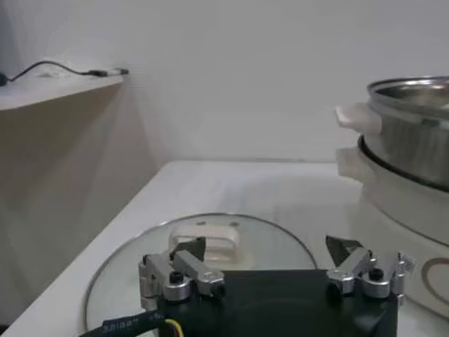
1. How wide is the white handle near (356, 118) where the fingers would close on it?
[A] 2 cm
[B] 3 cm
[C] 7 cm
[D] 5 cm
D
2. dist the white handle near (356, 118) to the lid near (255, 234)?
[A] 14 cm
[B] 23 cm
B
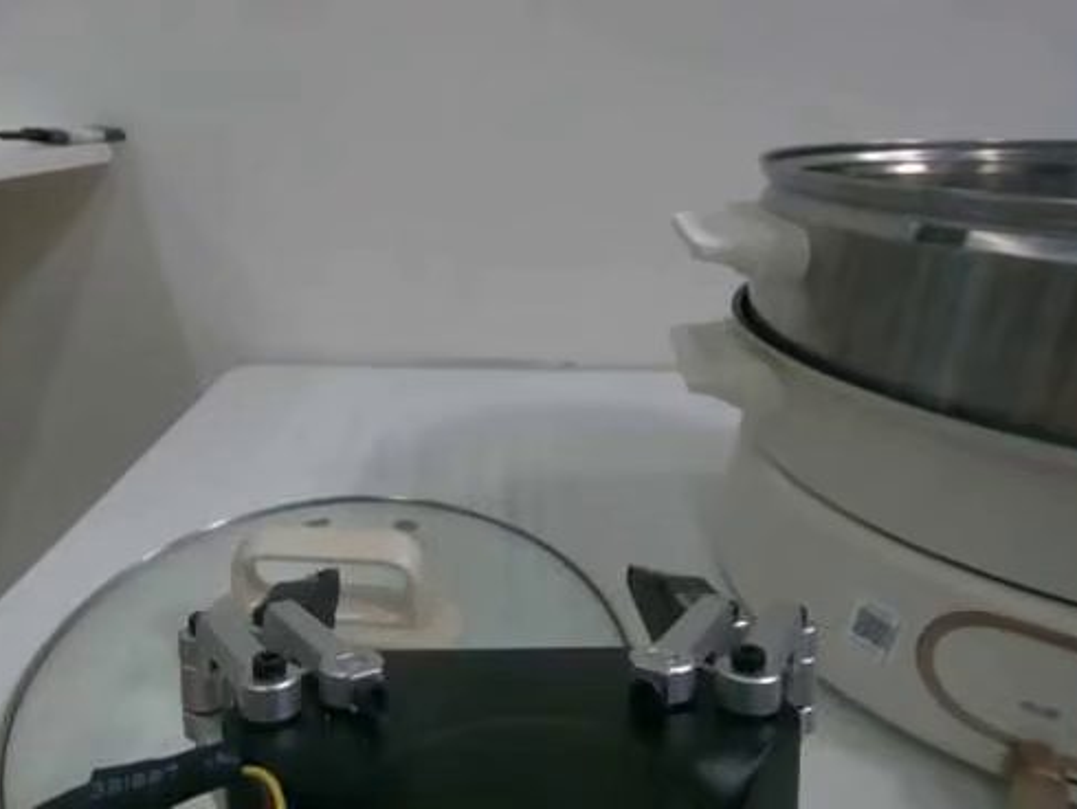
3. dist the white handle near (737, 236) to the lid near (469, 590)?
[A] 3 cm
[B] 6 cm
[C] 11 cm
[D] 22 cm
D
